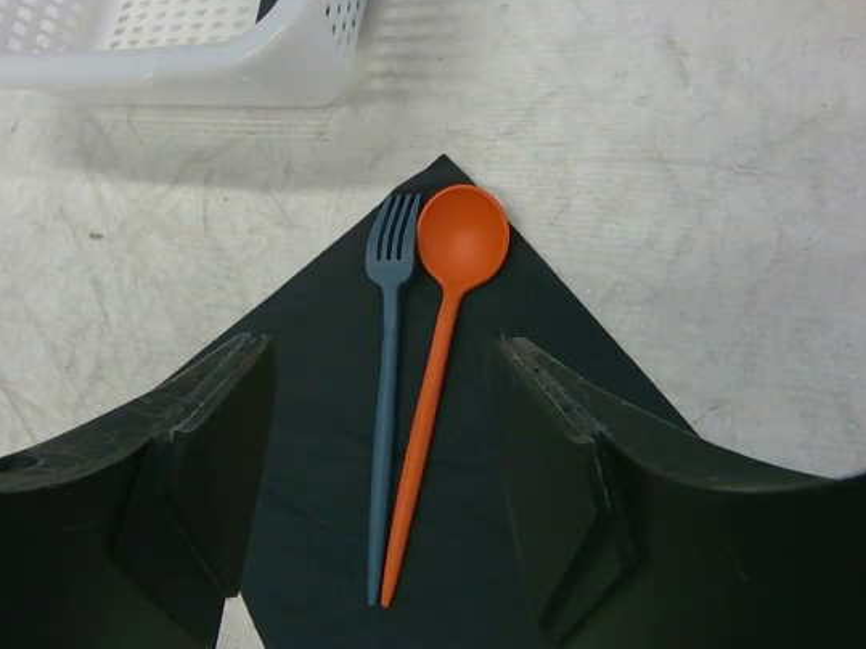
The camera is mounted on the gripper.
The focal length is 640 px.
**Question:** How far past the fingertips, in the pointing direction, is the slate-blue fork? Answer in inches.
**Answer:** 4.4 in

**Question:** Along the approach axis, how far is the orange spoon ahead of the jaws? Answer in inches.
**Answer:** 4.2 in

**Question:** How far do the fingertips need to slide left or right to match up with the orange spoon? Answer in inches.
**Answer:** 1.6 in right

